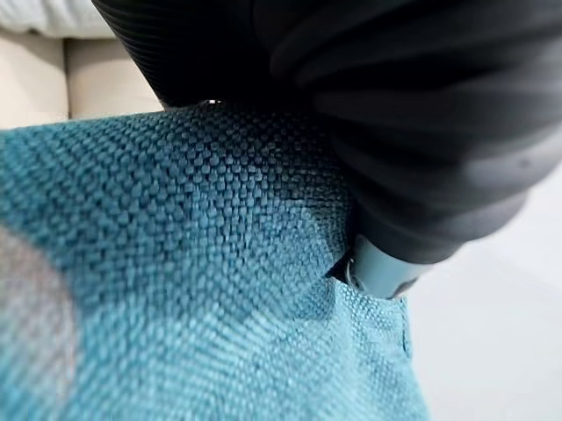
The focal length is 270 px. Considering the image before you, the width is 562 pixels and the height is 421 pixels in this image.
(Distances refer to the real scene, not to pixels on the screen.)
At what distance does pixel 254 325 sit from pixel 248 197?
3.5 centimetres

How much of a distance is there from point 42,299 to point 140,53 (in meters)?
0.073

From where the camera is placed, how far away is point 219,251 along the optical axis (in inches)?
2.49

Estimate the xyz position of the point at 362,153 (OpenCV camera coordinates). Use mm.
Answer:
(18, -17, 65)

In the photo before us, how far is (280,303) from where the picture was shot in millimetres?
77

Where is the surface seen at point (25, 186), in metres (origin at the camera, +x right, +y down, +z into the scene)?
(-0.048, -0.007, 0.051)

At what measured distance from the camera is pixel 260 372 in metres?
0.078

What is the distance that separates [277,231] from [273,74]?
39 millimetres

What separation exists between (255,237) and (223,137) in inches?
0.96

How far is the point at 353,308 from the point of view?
10.1 cm

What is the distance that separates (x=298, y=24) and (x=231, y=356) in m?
0.076

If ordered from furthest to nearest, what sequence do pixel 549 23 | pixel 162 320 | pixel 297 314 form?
pixel 297 314
pixel 162 320
pixel 549 23

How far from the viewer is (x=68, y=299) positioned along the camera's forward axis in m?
0.051

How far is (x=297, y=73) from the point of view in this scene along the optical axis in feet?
0.205

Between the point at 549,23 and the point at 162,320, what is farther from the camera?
the point at 162,320

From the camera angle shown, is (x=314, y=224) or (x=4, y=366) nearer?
(x=4, y=366)

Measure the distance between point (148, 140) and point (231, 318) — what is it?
45mm

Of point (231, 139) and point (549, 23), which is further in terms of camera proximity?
point (231, 139)

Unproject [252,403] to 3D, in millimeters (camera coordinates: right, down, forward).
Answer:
(-10, 49, 76)

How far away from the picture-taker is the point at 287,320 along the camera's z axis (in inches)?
3.18

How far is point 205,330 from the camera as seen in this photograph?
63 millimetres

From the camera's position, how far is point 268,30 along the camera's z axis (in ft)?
0.195

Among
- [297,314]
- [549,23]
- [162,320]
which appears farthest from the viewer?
[297,314]
